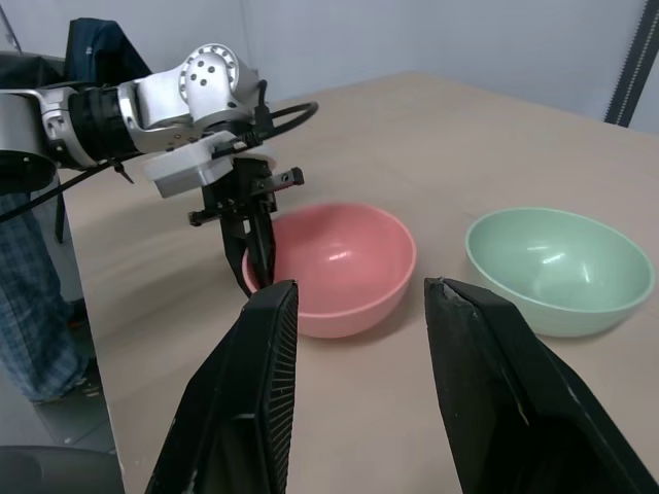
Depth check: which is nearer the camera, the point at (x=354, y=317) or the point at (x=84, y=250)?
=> point at (x=354, y=317)
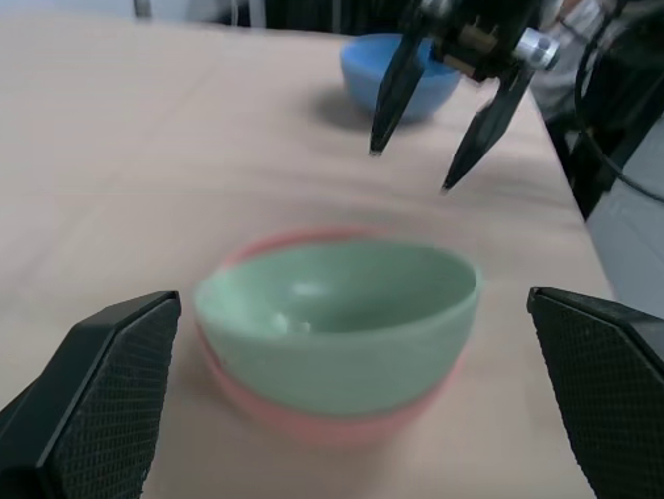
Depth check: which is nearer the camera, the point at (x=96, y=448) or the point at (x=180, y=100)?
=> point at (x=96, y=448)
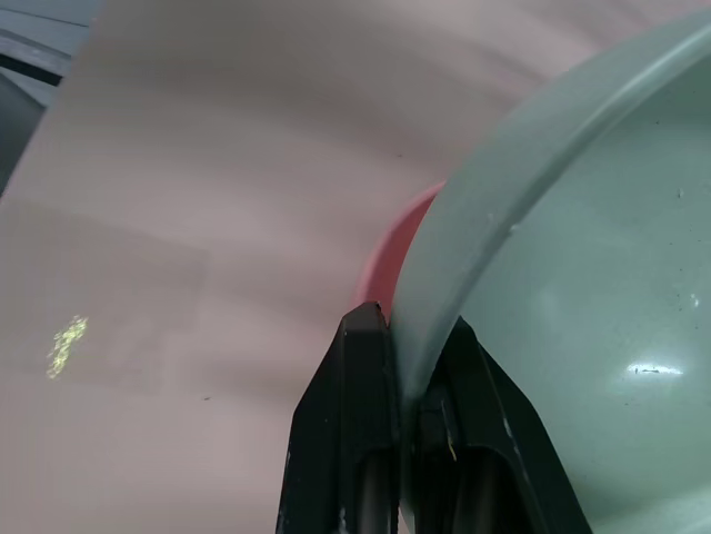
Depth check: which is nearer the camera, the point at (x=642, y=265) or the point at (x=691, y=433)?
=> point at (x=642, y=265)
